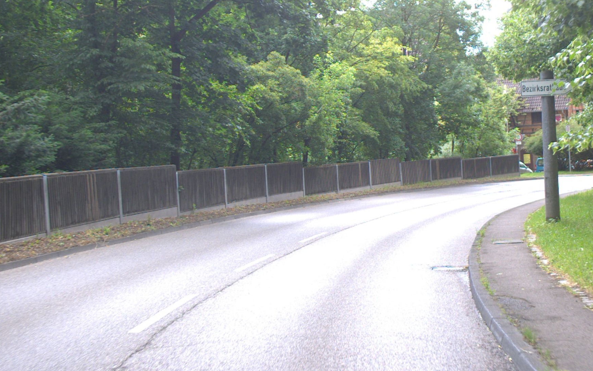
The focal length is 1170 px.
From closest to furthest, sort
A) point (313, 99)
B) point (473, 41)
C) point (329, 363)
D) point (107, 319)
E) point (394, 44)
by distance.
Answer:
point (329, 363) → point (107, 319) → point (313, 99) → point (394, 44) → point (473, 41)

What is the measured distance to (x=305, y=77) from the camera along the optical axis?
125ft

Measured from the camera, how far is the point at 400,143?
168 feet

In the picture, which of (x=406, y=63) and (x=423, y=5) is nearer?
(x=406, y=63)

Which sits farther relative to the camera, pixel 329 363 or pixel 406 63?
pixel 406 63

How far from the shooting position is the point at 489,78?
57240mm

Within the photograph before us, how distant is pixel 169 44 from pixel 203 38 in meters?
0.90

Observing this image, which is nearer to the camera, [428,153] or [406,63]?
[406,63]

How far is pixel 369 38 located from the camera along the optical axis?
49948mm

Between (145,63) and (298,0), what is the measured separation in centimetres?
822

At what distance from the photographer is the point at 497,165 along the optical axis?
198 ft

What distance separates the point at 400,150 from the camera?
5091 centimetres

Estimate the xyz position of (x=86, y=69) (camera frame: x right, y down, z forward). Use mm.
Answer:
(-5148, -2805, 28519)

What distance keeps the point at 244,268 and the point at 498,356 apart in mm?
7891

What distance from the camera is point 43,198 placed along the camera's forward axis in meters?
19.4

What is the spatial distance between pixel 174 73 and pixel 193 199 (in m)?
6.31

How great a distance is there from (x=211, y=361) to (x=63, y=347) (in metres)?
1.42

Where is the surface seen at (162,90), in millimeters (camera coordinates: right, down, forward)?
(-3155, -2217, 27430)

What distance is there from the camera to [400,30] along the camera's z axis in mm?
50729

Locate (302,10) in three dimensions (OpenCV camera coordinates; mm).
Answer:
(179, -4830, 32453)

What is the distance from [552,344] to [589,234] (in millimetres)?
11034

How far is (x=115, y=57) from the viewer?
28.6 m

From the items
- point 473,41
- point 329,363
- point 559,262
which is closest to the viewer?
point 329,363
